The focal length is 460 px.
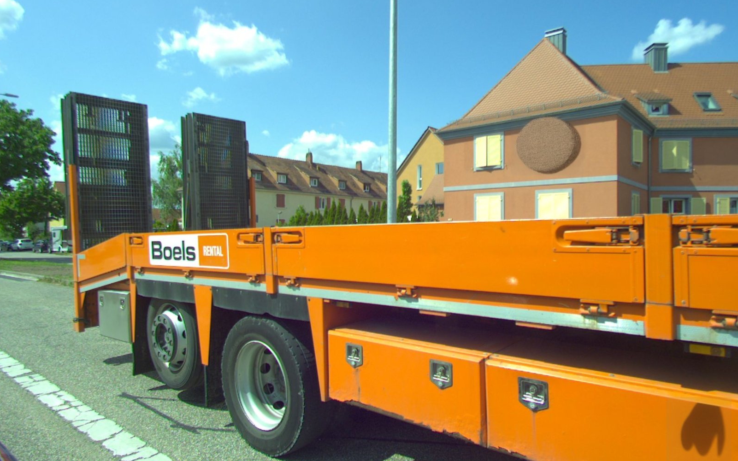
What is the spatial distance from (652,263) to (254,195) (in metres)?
6.26

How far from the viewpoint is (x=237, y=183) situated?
705cm

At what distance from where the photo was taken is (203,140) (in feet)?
21.7

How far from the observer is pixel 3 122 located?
29666 millimetres

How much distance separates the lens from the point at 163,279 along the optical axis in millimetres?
4015

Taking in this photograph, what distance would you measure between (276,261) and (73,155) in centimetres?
392

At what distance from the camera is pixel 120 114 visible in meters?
5.82

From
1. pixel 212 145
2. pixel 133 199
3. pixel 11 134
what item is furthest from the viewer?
pixel 11 134

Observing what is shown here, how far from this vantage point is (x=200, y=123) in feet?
21.6

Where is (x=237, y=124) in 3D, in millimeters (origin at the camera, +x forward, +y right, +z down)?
(7047, -2039, -1587)

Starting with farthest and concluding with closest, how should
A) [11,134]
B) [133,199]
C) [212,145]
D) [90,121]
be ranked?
[11,134], [212,145], [133,199], [90,121]

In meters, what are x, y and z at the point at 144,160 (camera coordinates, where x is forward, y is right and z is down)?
(6.01, -2.96, -0.89)

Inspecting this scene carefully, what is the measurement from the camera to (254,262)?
3036 mm

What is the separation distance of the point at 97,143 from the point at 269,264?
4019mm

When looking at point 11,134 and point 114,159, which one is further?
point 11,134

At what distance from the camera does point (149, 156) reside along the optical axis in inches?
236

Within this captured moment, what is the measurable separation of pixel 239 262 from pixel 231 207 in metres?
4.08

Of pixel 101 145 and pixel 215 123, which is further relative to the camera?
pixel 215 123

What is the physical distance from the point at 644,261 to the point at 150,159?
5923mm

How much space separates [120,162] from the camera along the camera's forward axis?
5.77 meters

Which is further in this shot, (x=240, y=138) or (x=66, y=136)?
(x=240, y=138)

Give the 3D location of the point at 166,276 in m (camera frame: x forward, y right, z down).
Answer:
(3.99, -1.77, 0.39)

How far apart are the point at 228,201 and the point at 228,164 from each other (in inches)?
21.7
